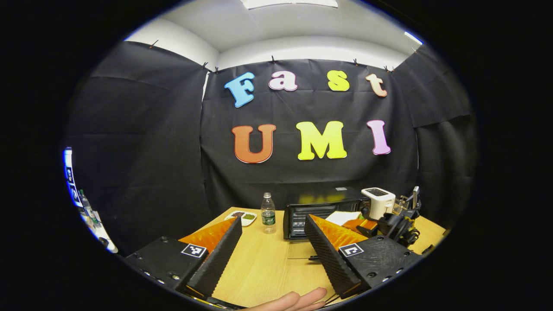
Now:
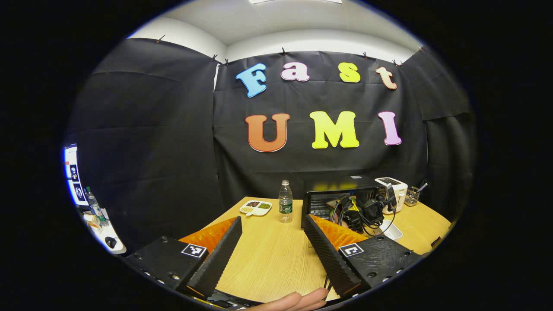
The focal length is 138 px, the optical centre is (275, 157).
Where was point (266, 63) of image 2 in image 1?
[254, 72]
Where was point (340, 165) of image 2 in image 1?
[326, 176]
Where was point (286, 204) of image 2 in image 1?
[268, 216]
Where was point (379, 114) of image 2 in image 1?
[368, 123]
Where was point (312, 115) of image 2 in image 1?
[298, 125]
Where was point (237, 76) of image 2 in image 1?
[226, 85]
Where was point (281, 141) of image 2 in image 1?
[267, 153]
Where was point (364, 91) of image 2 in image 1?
[353, 100]
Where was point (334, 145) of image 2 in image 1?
[321, 156]
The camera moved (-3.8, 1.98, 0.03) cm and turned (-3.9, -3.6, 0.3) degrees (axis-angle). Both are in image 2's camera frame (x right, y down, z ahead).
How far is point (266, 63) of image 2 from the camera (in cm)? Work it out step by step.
In image 1: (254, 72)
Lens distortion: too large to triangulate
Depth by eye ~ 89.1 cm
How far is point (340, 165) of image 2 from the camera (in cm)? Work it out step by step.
In image 1: (326, 176)
Lens distortion: small
With the camera's turn undone = (326, 176) rotated by (3.9, 3.6, -0.3) degrees = (336, 167)
Disparity in x = 336 - 340 = -4 px, too small to triangulate
Depth by eye ~ 83.0 cm
